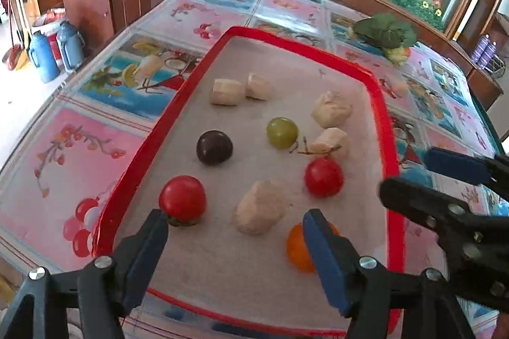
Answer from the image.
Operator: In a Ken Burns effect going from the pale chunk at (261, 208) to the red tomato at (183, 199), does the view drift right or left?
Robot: Left.
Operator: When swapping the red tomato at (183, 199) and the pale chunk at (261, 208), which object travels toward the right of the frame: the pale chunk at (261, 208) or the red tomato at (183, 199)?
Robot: The red tomato.
